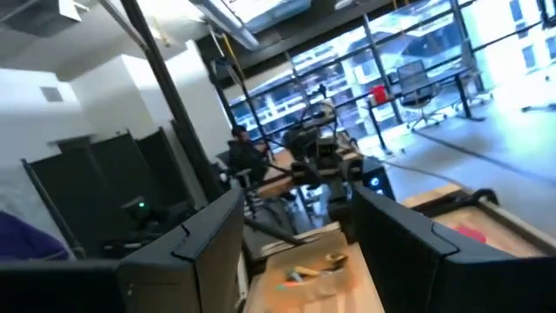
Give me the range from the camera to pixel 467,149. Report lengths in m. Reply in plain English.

The range from the camera to pixel 467,149 is 3.289 m.

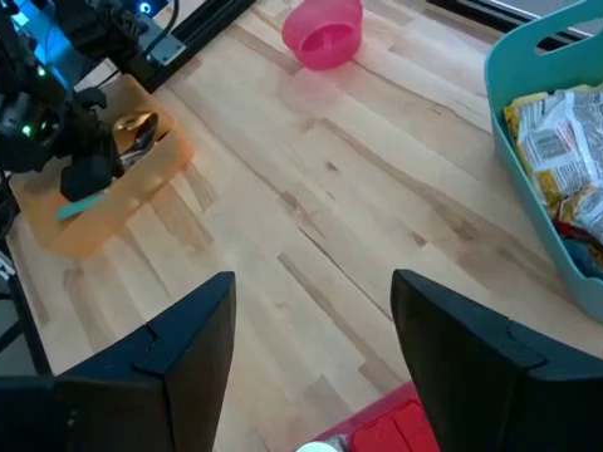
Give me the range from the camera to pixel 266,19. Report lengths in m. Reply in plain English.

The range from the camera to pixel 266,19 is 0.687 m.

